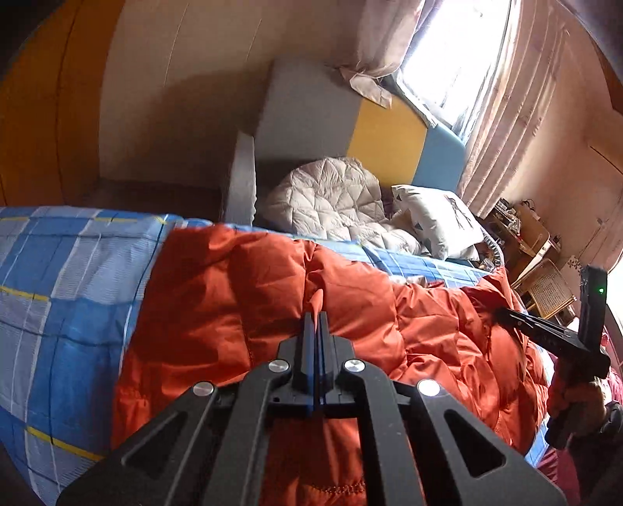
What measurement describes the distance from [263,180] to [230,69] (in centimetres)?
63.0

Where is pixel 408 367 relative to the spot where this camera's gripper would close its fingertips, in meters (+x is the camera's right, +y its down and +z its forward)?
(0.068, 0.040, 0.015)

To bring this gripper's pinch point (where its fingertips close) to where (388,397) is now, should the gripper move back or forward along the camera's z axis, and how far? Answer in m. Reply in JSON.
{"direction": "back", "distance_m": 0.072}

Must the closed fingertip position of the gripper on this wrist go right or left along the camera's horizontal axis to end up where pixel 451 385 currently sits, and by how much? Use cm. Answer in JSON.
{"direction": "right", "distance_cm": 10.4}

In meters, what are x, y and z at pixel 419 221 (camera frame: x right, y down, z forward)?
(0.381, -0.141, 0.784)

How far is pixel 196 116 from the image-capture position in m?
0.921

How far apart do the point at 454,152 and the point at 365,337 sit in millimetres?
1331

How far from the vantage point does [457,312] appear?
0.705 ft

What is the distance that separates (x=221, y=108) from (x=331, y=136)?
57.9cm

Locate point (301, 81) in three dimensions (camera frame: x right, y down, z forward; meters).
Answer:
(-0.039, -0.671, 0.716)

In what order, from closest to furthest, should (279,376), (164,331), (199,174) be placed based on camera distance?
(279,376)
(164,331)
(199,174)

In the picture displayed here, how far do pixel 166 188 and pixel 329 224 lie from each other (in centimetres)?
97.9

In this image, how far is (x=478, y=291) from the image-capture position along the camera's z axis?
24.5 centimetres

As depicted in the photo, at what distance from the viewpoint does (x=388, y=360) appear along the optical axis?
135mm

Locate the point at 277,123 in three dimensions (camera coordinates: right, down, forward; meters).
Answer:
(-0.127, -0.508, 0.775)

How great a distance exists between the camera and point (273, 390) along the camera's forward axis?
2.67 inches

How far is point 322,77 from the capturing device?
725 mm

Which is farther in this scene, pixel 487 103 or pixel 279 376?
pixel 487 103

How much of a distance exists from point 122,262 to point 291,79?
84.3 cm

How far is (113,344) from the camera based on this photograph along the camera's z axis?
0.159 meters

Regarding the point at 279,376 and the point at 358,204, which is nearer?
the point at 279,376

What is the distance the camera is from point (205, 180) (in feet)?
3.744

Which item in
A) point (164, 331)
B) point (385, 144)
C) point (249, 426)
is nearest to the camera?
point (249, 426)

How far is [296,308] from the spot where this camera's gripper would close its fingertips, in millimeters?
12

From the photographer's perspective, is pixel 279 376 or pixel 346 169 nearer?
pixel 279 376

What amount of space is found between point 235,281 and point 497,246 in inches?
50.47

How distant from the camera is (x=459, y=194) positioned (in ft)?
4.081
